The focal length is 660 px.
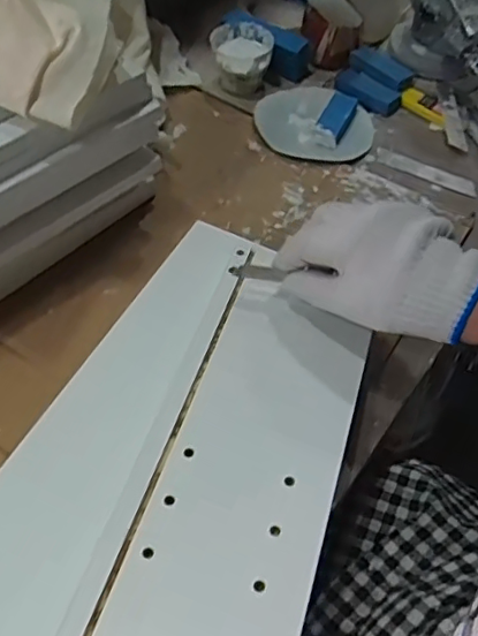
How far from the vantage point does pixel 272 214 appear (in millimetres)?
578

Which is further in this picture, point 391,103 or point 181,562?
point 391,103

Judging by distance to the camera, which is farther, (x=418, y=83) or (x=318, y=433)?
(x=418, y=83)

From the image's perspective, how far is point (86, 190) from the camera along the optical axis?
1.671 feet

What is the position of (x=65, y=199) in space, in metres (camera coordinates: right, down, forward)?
(-0.130, -0.089, 0.505)

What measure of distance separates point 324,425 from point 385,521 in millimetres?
114

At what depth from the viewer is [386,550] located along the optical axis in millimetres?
458

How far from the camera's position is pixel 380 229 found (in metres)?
0.41

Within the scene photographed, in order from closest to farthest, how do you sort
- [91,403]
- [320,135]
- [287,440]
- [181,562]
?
[181,562] → [287,440] → [91,403] → [320,135]

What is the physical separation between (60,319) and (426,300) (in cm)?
28.1

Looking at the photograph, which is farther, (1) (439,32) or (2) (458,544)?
(1) (439,32)

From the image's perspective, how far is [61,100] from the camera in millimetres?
416

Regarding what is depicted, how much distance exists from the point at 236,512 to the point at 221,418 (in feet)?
0.20

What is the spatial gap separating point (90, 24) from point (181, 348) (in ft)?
0.73

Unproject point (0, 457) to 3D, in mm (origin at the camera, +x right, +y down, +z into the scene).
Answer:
(-156, 92, 445)

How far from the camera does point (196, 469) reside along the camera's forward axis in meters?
0.40

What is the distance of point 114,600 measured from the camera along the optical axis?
350mm

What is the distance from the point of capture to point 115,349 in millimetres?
468

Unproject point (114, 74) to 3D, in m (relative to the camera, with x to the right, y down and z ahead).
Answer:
(-0.084, -0.165, 0.455)

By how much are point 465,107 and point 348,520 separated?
45.1 centimetres

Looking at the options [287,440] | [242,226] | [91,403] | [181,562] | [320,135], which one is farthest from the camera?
[320,135]

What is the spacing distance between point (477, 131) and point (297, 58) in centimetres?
20.3

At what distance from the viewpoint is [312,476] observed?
1.297 feet
